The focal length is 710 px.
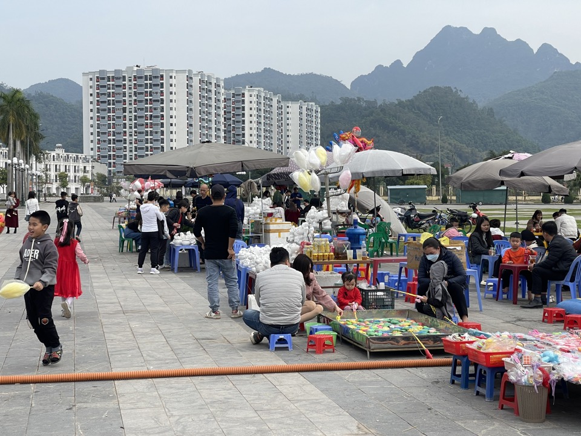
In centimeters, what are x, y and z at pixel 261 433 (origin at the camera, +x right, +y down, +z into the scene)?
(-19, 144, 476)

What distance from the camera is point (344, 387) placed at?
19.7 feet

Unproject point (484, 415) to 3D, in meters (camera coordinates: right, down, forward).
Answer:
(1.41, 1.44, 5.18)

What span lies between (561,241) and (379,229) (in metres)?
7.04

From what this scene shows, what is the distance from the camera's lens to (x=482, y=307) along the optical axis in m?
10.1

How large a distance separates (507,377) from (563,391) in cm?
66

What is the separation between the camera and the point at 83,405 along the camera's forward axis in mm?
5402

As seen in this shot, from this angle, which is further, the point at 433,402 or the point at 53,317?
the point at 53,317

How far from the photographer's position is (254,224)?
14.9m

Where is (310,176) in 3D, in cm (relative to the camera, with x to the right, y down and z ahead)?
(34, -72, 1230)

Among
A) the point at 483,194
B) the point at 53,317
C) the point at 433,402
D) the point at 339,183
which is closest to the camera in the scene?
the point at 433,402

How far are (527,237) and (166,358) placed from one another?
5.98m

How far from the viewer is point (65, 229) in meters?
9.27

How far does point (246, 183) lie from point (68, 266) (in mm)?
7967

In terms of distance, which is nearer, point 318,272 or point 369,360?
point 369,360

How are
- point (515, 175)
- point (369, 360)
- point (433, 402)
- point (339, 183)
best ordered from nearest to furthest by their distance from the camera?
point (433, 402), point (369, 360), point (515, 175), point (339, 183)

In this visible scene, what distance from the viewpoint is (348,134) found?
44.8 feet

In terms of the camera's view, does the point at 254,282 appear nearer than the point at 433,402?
No

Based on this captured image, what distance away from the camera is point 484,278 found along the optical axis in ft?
43.8

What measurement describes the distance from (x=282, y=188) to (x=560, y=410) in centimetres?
2287

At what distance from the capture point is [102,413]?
5207 millimetres

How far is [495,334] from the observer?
5.98m

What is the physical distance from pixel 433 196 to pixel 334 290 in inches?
2671
